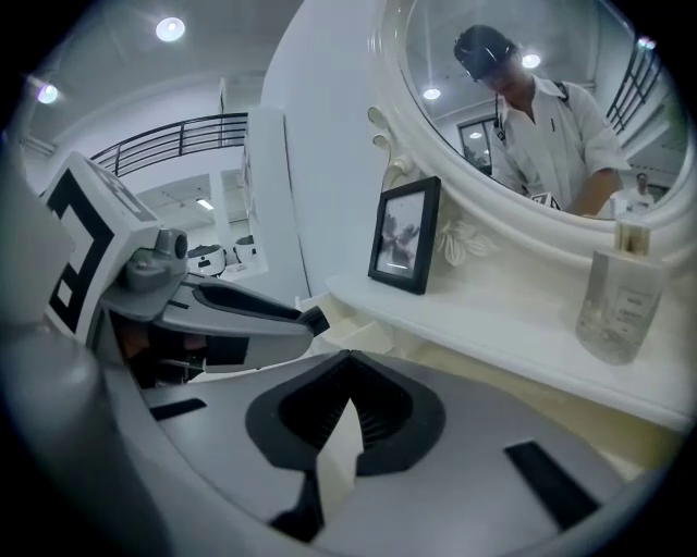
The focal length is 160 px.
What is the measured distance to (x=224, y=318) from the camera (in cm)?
7.4

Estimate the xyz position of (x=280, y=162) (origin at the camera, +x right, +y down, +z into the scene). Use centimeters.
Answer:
(-48.5, -75.7, 94.5)

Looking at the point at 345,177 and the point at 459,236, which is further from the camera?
the point at 345,177

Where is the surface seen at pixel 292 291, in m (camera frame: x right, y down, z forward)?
(-0.434, 0.129, 1.162)

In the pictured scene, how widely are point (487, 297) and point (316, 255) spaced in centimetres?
80.9

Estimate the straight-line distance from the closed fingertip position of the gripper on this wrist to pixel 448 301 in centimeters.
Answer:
14.2

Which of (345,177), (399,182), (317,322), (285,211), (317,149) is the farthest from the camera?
(285,211)

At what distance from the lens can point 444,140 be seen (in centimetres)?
18.3

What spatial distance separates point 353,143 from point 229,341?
49.3 centimetres

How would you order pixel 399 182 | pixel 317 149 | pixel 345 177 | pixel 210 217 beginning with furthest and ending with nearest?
pixel 210 217
pixel 317 149
pixel 345 177
pixel 399 182

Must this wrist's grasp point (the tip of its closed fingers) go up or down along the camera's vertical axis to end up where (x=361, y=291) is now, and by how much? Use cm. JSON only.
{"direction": "up", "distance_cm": 2.6}

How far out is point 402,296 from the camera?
209mm

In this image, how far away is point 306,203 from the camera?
0.824m

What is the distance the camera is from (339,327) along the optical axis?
0.969ft

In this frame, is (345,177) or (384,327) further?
(345,177)

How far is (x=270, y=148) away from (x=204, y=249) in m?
1.870

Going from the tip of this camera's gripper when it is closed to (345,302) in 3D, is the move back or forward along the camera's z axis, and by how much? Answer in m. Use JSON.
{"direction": "forward", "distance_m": 0.128}

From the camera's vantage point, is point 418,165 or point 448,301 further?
point 418,165

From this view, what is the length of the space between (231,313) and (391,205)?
261 millimetres

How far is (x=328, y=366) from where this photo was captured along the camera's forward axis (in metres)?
0.082

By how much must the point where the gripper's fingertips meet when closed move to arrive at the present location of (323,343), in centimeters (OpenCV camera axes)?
(-2.5, 2.8, 7.5)

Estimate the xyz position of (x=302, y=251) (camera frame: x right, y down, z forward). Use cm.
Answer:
(-35.5, -15.6, 114.7)

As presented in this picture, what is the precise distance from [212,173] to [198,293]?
3.602m

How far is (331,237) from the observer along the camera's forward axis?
646 mm

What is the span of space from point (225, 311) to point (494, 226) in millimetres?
260

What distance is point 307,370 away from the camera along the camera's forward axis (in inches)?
3.04

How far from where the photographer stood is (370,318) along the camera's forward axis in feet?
0.645
